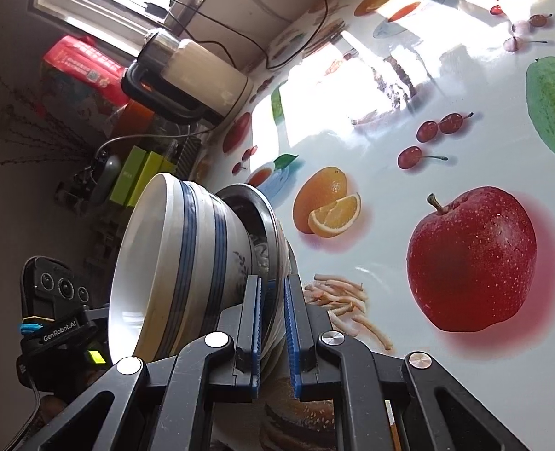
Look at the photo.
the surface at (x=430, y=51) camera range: 19.9 cm
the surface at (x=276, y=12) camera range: 52.6 cm
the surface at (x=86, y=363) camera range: 19.3 cm
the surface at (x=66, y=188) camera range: 94.8 cm
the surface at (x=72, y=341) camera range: 16.3 cm
